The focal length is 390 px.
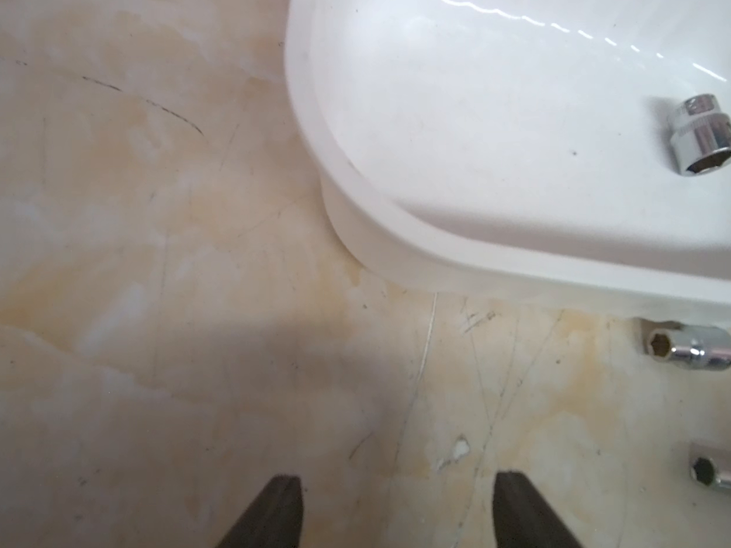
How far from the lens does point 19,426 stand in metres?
0.124

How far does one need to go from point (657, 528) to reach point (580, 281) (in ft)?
0.385

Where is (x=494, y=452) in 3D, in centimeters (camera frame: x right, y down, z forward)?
(4.7, 6.0, 13.8)

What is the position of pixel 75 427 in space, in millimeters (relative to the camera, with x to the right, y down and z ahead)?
(-86, 43, 125)

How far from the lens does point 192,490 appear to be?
124 millimetres

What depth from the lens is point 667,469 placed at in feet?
0.475

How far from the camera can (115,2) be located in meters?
0.170

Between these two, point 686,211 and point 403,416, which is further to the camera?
point 686,211

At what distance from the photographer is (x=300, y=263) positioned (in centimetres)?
14.8

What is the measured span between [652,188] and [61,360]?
24.4 centimetres

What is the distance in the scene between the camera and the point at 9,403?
12.5 centimetres

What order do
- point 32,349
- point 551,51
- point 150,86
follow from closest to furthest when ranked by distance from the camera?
point 32,349 → point 150,86 → point 551,51

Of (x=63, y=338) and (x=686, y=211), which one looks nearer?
(x=63, y=338)

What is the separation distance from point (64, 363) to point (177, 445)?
0.139 feet

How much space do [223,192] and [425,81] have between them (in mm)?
99

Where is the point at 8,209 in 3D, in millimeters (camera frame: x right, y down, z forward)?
(-118, -20, 141)

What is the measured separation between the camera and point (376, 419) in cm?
13.6

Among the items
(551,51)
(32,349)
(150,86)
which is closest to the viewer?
(32,349)

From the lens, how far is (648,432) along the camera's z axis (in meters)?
0.148

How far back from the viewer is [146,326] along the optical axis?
13.6 cm

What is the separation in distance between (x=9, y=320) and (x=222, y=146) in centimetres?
8.6

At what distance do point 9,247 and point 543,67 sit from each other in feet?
0.744

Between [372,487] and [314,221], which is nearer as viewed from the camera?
[372,487]
